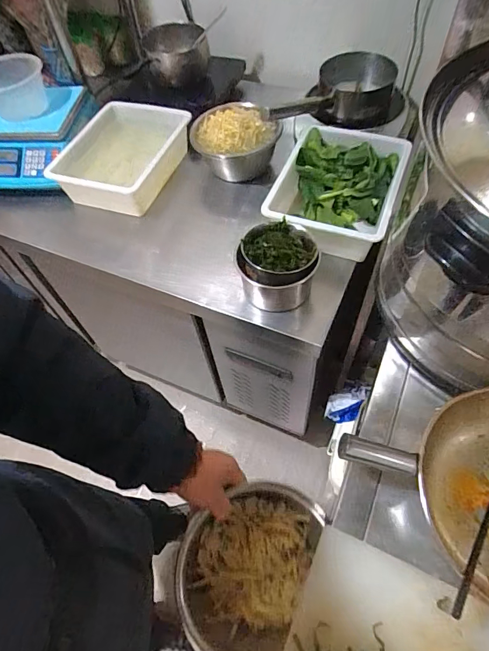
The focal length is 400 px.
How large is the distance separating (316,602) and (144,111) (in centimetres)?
110.9

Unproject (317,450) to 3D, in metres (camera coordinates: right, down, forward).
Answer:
(0.256, 0.439, 1.404)

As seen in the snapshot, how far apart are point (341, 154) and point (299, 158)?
0.10 m

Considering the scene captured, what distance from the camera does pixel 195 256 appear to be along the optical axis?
0.89m

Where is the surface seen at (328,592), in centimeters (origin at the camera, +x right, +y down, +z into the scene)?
(9.2, 29.2, 43.8)

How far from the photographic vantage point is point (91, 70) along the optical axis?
1.25m

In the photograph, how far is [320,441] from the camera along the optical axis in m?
1.40

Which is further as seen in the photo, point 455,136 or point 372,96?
point 372,96

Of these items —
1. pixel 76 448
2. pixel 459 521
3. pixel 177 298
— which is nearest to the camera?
pixel 76 448

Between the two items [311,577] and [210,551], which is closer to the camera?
[311,577]

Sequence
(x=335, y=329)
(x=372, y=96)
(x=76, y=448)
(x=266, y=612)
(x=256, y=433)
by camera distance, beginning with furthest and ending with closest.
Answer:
(x=256, y=433) > (x=335, y=329) > (x=372, y=96) > (x=266, y=612) > (x=76, y=448)

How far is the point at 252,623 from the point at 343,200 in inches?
30.24

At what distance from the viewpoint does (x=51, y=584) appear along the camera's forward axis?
1.156ft

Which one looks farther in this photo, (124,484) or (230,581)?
(230,581)

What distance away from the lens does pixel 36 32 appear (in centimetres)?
116.3

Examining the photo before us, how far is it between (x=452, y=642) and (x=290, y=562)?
0.693 ft

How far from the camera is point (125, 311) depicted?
991 mm

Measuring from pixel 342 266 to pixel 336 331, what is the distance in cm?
34.2

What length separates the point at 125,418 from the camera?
0.41 metres

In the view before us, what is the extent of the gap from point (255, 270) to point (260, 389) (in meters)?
0.48

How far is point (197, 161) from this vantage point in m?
0.97

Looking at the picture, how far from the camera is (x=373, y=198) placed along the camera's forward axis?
0.84m

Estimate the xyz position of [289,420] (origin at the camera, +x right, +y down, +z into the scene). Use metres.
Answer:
(0.136, 0.289, 1.209)
